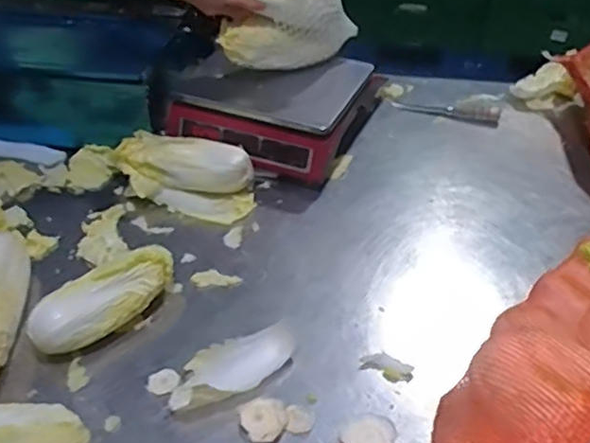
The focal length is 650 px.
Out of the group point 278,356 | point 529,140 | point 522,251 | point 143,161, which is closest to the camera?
point 278,356

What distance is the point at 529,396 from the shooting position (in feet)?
1.839

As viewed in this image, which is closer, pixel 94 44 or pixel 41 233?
pixel 41 233

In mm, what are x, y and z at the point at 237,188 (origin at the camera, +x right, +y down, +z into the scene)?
(-92, -53, 1056)

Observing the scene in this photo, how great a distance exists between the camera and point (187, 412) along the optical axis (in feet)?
2.528

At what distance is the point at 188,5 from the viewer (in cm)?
118.8

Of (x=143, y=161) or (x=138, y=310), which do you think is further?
(x=143, y=161)

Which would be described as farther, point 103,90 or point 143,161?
point 103,90

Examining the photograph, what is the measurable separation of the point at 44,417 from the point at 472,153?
80.1 cm

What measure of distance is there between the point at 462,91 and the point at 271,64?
1.361ft

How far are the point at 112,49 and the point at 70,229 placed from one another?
0.378 meters

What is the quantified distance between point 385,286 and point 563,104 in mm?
600

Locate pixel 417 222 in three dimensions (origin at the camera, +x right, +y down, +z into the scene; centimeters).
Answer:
(18.9, 0.2, 101.0)

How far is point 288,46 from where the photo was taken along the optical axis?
110.7 centimetres

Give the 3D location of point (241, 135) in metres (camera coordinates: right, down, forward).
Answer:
(-0.088, -0.141, 1.076)

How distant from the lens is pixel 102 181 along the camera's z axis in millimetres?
1114

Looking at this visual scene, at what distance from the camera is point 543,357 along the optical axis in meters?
0.589

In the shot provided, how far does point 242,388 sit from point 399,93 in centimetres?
71.2

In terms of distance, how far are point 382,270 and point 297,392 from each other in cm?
23.4

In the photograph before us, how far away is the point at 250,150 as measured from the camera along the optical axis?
1.078 m

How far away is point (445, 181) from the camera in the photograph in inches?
42.89

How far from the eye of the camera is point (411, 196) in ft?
3.459

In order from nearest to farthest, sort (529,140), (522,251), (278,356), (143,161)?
(278,356)
(522,251)
(143,161)
(529,140)
